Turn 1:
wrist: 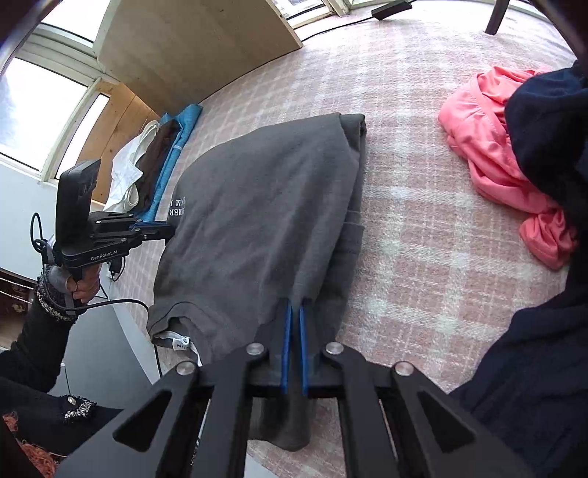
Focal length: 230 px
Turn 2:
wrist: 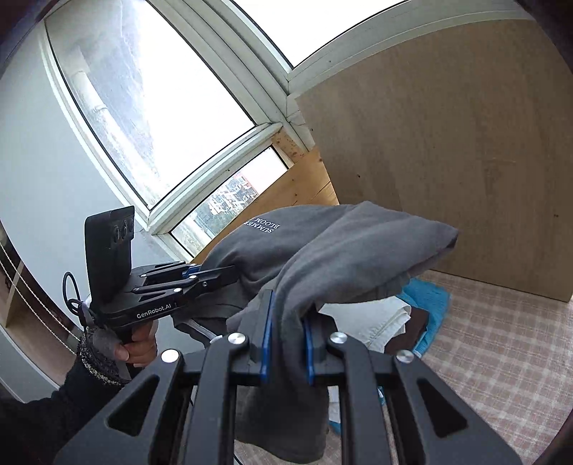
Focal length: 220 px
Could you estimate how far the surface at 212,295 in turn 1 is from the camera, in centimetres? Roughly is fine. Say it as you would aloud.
Nineteen centimetres
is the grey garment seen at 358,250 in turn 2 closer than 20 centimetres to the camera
Yes
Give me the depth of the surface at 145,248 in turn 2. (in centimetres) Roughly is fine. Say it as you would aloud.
Forty-three centimetres
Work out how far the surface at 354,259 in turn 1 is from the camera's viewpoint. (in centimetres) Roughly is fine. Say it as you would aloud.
Fourteen centimetres
